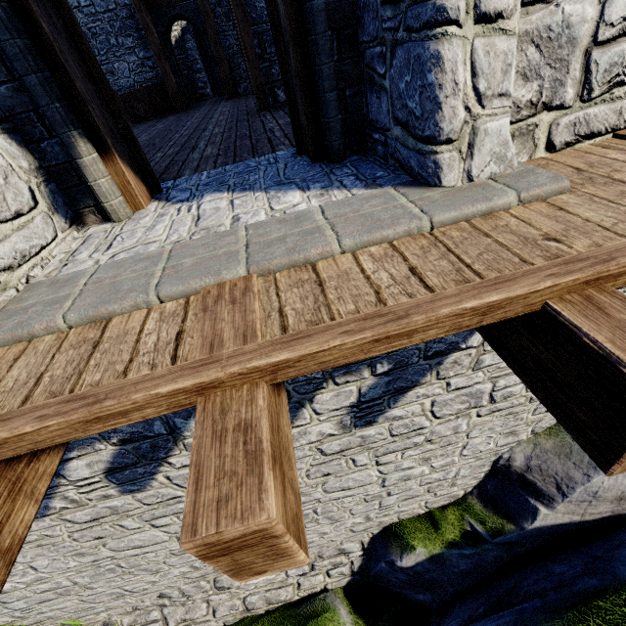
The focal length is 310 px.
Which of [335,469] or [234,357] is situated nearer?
[234,357]

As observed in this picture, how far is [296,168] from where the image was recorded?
3.04 meters

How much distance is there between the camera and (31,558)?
4.66 m

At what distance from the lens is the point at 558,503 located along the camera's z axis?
5238 mm

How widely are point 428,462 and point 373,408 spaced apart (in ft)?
6.96

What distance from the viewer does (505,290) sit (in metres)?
1.26

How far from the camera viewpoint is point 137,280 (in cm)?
189

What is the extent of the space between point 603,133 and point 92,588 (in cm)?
964

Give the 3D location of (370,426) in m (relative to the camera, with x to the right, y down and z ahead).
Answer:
(0.75, 1.50, 4.12)

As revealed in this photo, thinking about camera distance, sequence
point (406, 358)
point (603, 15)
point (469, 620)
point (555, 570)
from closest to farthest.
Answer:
point (603, 15)
point (406, 358)
point (555, 570)
point (469, 620)

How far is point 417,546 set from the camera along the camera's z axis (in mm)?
6125

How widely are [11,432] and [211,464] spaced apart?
85cm

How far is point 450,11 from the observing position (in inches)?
59.9

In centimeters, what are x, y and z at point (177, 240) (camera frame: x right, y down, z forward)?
(-98, -53, 227)

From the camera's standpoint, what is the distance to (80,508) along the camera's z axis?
13.3 feet

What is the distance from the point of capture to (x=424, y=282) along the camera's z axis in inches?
57.9

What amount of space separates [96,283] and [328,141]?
2191 mm

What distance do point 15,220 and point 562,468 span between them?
24.6ft

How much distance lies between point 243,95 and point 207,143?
9224 millimetres

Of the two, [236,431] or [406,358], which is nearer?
[236,431]

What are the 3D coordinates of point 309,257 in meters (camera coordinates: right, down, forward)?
(-0.02, -0.31, 1.77)

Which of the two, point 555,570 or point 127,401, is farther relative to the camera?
point 555,570

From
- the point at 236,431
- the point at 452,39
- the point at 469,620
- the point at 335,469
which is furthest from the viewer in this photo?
the point at 469,620
